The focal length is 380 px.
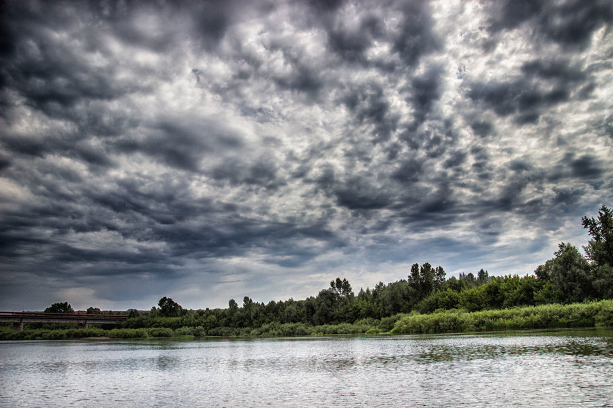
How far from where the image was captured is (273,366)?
3572cm

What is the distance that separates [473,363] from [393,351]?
17.6m

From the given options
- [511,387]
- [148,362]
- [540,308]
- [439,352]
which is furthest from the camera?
[540,308]

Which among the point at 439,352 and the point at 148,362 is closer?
the point at 439,352

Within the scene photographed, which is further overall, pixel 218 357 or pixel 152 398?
pixel 218 357

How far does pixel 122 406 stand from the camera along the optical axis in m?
18.5

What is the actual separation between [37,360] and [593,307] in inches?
3199

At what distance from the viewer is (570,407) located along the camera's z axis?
40.9ft

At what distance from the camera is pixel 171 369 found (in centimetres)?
3653

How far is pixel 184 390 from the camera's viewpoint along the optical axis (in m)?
23.1

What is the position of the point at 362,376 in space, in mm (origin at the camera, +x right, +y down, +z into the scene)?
(3578, 10994, 24344)

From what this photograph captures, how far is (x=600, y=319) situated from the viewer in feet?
183

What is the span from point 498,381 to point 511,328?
66.1 m

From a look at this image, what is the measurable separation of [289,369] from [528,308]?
60.5 meters

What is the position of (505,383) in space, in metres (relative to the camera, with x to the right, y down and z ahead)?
(9.25, 8.39, 17.81)

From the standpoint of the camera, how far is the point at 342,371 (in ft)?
91.2

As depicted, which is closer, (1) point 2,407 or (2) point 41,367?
(1) point 2,407

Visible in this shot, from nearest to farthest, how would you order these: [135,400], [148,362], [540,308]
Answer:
1. [135,400]
2. [148,362]
3. [540,308]

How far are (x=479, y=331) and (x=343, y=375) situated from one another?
63.9m

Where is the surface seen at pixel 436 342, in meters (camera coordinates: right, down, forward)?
(17.73, 18.94, 52.25)

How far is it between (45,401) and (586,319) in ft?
232

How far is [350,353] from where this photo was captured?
147 ft

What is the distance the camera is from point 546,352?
1109 inches
